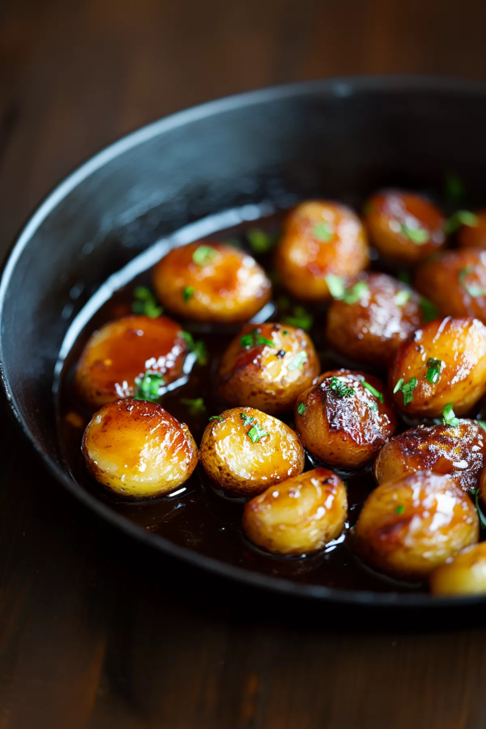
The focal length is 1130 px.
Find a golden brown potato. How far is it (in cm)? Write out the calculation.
Position in the image: (415, 525)
Edge pixels: (354, 546), (472, 503)
Span in the image = sqrt((472 - 354)^2 + (546 - 503)^2) = 126 px
True span: about 4.3 cm
Depth = focal length * true span / span in the image = 1130 * 4.3 / 126 = 38.6 cm
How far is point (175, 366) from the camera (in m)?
0.468
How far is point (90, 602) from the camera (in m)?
0.405
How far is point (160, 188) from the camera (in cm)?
54.3
